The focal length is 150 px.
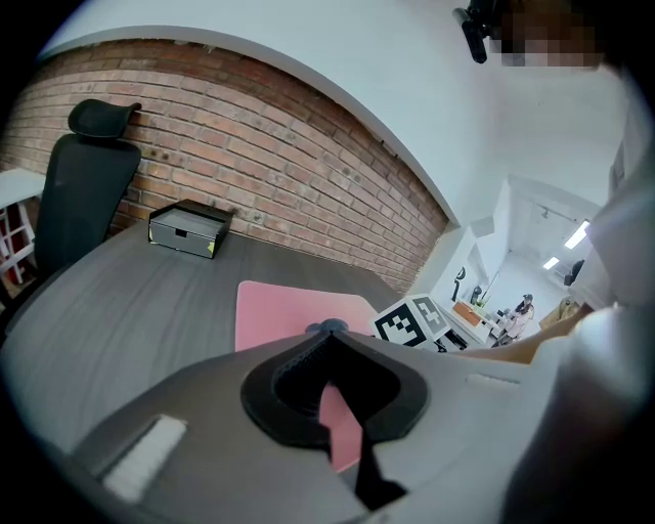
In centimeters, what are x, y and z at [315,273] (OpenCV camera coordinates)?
(-5.4, 6.0, 60.5)

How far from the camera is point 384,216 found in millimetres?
876

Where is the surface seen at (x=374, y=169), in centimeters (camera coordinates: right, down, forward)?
(22.8, -45.8, 71.1)

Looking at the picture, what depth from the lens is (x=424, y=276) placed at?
131.5cm

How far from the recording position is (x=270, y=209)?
61.0cm

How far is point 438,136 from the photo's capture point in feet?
2.007

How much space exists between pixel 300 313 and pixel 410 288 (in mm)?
1359

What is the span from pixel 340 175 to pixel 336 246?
0.359 metres

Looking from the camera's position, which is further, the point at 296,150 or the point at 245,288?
the point at 296,150

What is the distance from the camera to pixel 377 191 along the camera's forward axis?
77.9cm

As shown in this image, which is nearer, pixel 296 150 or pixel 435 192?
pixel 296 150

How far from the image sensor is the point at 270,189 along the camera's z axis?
0.576 m

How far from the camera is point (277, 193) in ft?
1.953

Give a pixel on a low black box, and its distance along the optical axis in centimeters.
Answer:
(187, 229), 31.4 centimeters

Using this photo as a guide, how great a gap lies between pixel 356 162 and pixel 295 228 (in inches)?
17.04

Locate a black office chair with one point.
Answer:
(77, 194)

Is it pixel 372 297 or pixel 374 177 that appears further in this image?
pixel 374 177

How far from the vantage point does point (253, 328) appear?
25.6 cm

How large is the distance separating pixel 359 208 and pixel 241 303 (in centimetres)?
70.0
